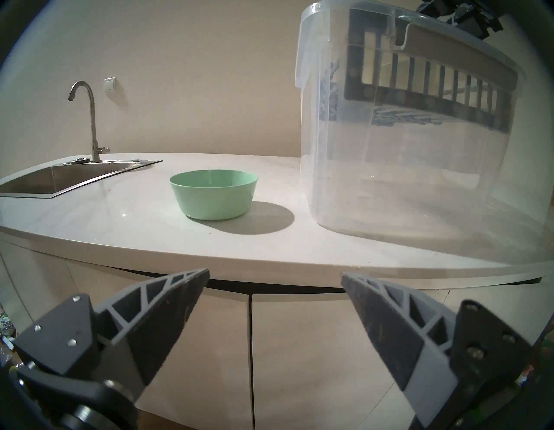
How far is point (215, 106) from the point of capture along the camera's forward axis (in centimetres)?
107.3

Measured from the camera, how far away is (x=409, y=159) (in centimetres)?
20.7

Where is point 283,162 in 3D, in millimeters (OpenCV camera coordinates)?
(31, -197, 807)

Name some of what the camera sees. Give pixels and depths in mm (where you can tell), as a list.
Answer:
- clear plastic tub (419, 179)
- mint green bowl (213, 193): 236 mm

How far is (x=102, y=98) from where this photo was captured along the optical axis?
105.6cm

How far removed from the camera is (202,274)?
0.341ft

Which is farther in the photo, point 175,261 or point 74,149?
point 74,149

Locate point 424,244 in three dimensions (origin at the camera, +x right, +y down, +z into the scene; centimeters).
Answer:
(17.4, 3.6, 22.9)

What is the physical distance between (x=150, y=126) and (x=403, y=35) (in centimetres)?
131.9

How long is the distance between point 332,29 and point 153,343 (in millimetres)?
247

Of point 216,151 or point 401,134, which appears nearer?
point 401,134

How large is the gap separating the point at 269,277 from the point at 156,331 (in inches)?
5.09

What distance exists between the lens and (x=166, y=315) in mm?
75

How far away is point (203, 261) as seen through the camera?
19.2cm

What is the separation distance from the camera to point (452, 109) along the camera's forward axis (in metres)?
0.178

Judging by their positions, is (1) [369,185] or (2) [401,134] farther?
(1) [369,185]

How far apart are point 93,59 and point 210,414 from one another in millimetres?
1743

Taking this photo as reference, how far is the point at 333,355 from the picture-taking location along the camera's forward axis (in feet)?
0.685
